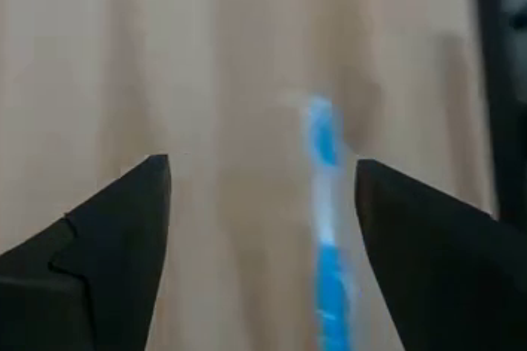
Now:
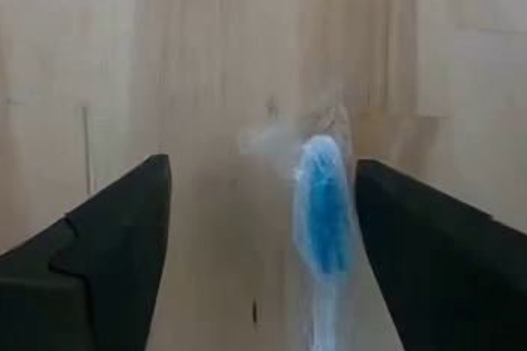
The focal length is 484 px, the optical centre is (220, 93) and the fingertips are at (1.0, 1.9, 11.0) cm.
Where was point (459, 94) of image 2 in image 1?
[394, 72]
